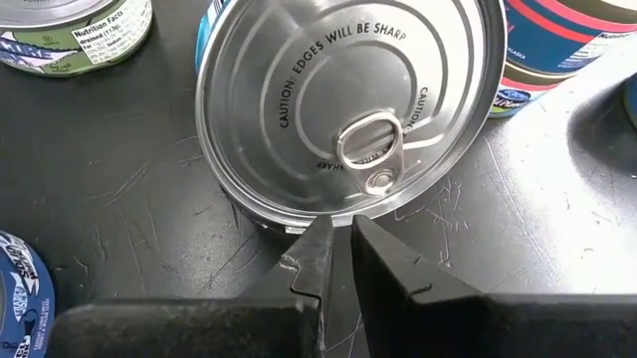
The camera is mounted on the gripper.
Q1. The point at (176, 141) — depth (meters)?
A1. 0.163 meters

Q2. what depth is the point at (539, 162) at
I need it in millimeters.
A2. 196 millimeters

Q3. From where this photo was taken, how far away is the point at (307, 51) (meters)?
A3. 0.087 meters

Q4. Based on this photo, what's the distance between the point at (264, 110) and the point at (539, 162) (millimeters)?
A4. 183 millimeters

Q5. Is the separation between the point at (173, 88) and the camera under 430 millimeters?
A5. yep

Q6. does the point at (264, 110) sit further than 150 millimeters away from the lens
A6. nope

